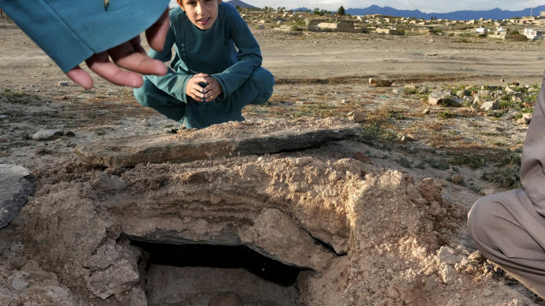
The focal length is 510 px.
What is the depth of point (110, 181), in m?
3.040
